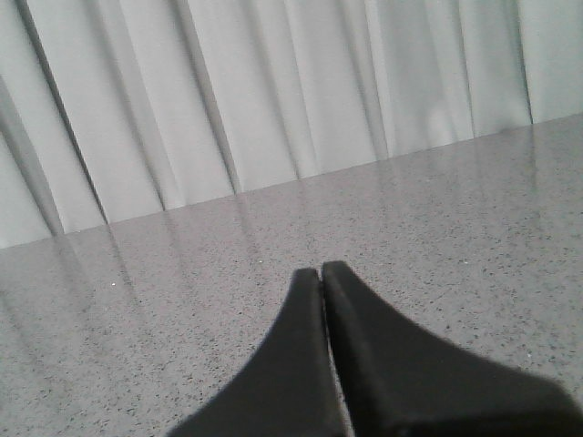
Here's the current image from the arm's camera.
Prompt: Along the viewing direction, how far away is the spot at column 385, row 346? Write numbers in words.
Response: seven centimetres

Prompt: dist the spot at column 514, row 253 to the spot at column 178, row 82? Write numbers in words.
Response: fifty-two centimetres

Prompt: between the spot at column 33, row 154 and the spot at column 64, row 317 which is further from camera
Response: the spot at column 33, row 154

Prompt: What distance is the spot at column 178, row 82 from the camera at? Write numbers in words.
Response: sixty-nine centimetres

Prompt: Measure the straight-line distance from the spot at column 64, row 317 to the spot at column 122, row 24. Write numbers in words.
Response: forty-four centimetres

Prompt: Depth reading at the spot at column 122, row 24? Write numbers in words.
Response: sixty-eight centimetres

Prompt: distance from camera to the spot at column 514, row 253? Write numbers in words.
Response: thirty-nine centimetres

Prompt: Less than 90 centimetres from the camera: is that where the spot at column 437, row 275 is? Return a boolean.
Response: true

